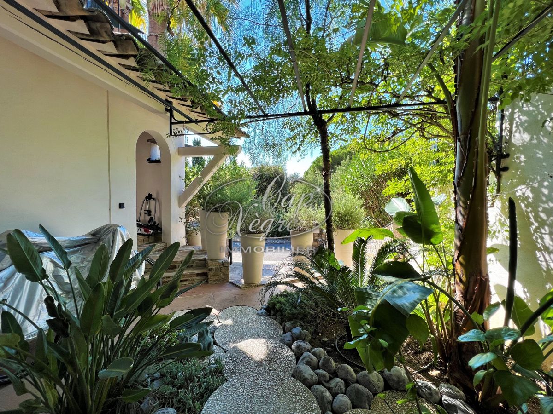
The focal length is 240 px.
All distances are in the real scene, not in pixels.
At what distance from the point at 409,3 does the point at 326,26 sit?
33.9 inches

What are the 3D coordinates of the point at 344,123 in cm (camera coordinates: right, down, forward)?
(86, -106, 307)

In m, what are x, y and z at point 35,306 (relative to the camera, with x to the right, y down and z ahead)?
(-1.78, 0.73, 1.76)

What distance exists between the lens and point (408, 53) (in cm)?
152

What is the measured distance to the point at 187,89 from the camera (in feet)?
7.67

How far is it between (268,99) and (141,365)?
234 centimetres

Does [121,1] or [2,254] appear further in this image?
[121,1]

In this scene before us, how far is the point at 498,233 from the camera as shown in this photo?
1947mm

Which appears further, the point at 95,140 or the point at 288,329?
the point at 95,140

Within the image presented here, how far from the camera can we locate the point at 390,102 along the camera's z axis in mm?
2575

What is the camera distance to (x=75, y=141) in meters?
2.79

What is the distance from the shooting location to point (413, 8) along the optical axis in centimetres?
127

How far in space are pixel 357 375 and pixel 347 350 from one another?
0.36m

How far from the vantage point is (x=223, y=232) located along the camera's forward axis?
4117mm

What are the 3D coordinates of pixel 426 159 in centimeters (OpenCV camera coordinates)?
(180, -57, 290)

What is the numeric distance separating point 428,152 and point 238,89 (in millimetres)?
2306

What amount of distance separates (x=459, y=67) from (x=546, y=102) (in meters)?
0.79

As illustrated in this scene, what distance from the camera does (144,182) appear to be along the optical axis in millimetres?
5653

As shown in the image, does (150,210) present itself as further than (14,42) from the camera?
Yes

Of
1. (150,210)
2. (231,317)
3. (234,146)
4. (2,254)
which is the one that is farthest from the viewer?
(150,210)

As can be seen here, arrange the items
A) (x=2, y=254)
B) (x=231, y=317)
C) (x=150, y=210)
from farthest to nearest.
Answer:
(x=150, y=210), (x=231, y=317), (x=2, y=254)

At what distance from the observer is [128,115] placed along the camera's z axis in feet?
11.6

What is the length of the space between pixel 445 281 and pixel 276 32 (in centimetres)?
264
